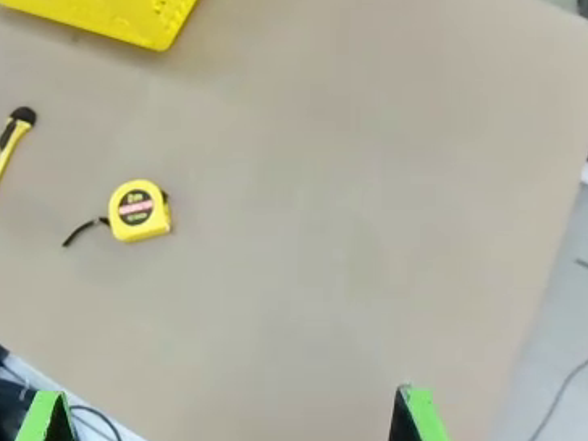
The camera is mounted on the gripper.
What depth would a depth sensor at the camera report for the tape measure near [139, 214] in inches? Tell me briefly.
It's 22.4 in away.
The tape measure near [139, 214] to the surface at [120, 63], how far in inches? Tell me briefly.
About 7.7 in.
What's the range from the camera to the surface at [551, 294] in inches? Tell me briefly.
Close to 55.2 in.
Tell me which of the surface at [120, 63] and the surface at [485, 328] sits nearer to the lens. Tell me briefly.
That would be the surface at [485, 328].
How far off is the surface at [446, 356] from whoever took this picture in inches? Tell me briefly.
Close to 20.4 in.
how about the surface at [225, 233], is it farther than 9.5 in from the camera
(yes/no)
Yes
